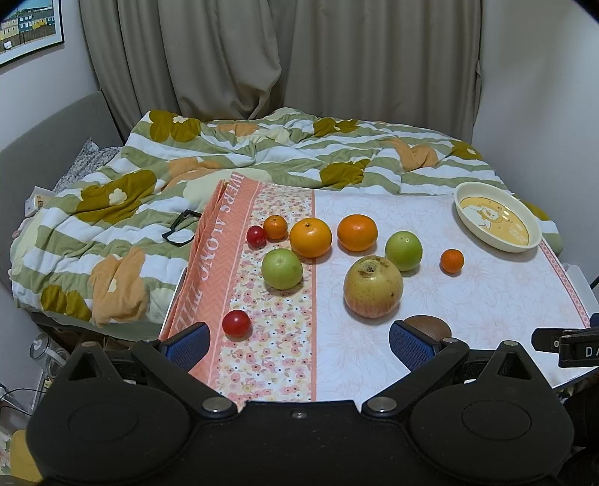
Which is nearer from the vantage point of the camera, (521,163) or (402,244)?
(402,244)

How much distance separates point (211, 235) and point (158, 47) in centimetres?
136.5

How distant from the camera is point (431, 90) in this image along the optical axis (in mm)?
1256

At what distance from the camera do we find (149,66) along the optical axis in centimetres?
107.6

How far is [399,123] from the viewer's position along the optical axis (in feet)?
4.282

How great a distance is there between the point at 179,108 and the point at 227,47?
17.41 inches

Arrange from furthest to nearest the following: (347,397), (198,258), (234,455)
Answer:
(198,258) → (347,397) → (234,455)

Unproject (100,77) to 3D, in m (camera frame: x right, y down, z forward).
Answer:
(-1.137, -1.042, 1.024)

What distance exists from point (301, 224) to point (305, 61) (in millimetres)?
1256

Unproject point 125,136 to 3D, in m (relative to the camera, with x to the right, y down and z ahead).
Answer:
(-1.064, -0.760, 1.342)

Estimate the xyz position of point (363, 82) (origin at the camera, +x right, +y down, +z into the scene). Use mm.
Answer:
(338, -962, 1260)

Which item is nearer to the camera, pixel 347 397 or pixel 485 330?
pixel 347 397

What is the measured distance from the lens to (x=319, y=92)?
1343 mm

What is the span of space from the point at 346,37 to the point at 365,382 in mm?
1506

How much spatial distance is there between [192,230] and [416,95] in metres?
1.382

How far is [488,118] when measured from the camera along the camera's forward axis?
1.078 metres

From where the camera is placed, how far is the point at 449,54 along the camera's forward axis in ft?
3.453

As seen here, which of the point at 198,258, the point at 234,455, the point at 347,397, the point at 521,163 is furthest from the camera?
the point at 521,163

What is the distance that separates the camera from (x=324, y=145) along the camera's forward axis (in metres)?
1.063

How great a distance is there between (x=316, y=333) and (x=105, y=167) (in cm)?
108.2

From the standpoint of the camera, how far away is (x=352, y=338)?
0.310m

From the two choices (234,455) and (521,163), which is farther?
(521,163)

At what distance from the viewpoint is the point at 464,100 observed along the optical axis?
118.1cm
